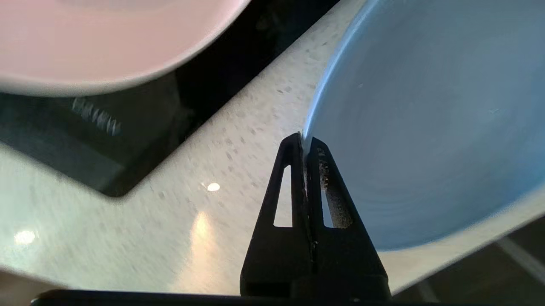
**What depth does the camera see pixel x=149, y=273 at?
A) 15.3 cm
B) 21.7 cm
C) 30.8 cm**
B) 21.7 cm

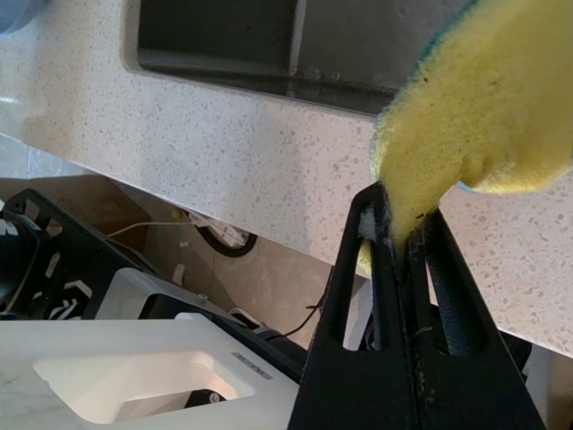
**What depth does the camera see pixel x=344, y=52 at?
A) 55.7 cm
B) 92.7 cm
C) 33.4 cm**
A) 55.7 cm

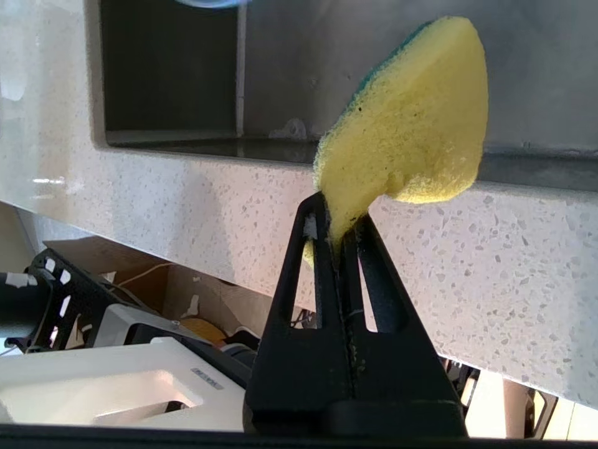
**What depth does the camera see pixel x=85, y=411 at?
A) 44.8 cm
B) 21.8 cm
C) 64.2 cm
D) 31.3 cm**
D) 31.3 cm

